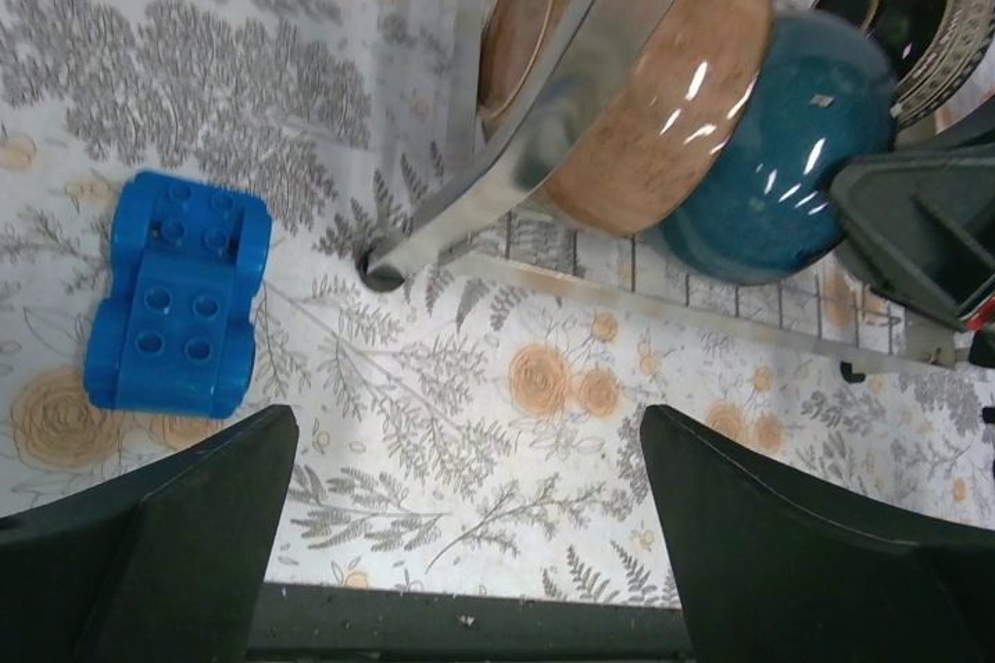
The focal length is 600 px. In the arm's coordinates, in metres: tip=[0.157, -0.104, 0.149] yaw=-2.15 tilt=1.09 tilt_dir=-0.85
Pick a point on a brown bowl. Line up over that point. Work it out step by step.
Brown bowl: pixel (634, 167)
Spot straight below the gripper: (333, 419)
Gap right in the picture ≈ 0.071 m
Gap up in the picture ≈ 0.086 m
Picture right, in the arm's axes = (cos(yaw), sin(yaw)) = (cos(-2.15), sin(-2.15)) = (-0.547, -0.837)
Picture up, in the arm's axes = (-sin(yaw), cos(yaw)) = (0.837, -0.547)
Move = gap right × picture right + gap up × picture up = 0.071 × (-0.547, -0.837) + 0.086 × (0.837, -0.547) = (0.033, -0.106) m
Goal = tip + move = (0.157, -0.104) + (0.033, -0.106) = (0.190, -0.210) m
Length of the move = √(0.033² + (-0.106)²) = 0.111 m
Lined up already (within 0.02 m)? 0.111 ≥ 0.02, so no
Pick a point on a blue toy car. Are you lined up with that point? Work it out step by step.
Blue toy car: pixel (168, 354)
Spot straight below the gripper: (333, 419)
Gap right in the picture ≈ -0.069 m
Gap up in the picture ≈ 0.022 m
Picture right, in the arm's axes = (cos(yaw), sin(yaw)) = (cos(-2.15), sin(-2.15)) = (-0.547, -0.837)
Picture up, in the arm's axes = (-sin(yaw), cos(yaw)) = (0.837, -0.547)
Move = gap right × picture right + gap up × picture up = -0.069 × (-0.547, -0.837) + 0.022 × (0.837, -0.547) = (0.056, 0.046) m
Goal = tip + move = (0.157, -0.104) + (0.056, 0.046) = (0.213, -0.058) m
Length of the move = √(0.056² + 0.046²) = 0.072 m
Lined up (within 0.02 m)? 0.072 ≥ 0.02, so no
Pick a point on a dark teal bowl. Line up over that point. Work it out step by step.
Dark teal bowl: pixel (752, 226)
Spot straight below the gripper: (333, 419)
Gap right in the picture ≈ 0.137 m
Gap up in the picture ≈ 0.077 m
Picture right, in the arm's axes = (cos(yaw), sin(yaw)) = (cos(-2.15), sin(-2.15)) = (-0.547, -0.837)
Picture up, in the arm's axes = (-sin(yaw), cos(yaw)) = (0.837, -0.547)
Move = gap right × picture right + gap up × picture up = 0.137 × (-0.547, -0.837) + 0.077 × (0.837, -0.547) = (-0.010, -0.157) m
Goal = tip + move = (0.157, -0.104) + (-0.010, -0.157) = (0.147, -0.261) m
Length of the move = √((-0.010)² + (-0.157)²) = 0.157 m
Lined up already (within 0.02 m)? 0.157 ≥ 0.02, so no
